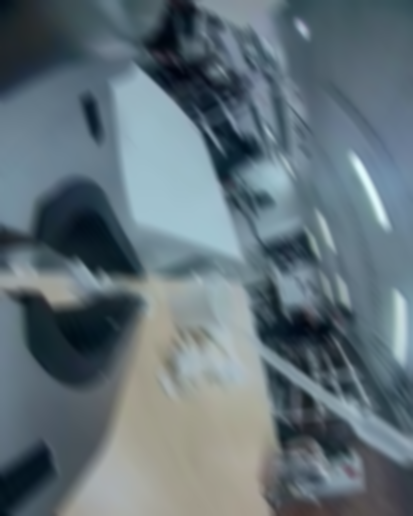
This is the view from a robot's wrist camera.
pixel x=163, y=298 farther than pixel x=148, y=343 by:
5.1 cm
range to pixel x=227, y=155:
130.9 cm
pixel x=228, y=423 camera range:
19.8 cm
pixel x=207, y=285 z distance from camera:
19.7 cm
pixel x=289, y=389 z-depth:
248.9 cm
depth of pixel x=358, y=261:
315.8 cm
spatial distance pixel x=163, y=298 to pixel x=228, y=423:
27.2 cm
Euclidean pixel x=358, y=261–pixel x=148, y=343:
507.9 cm
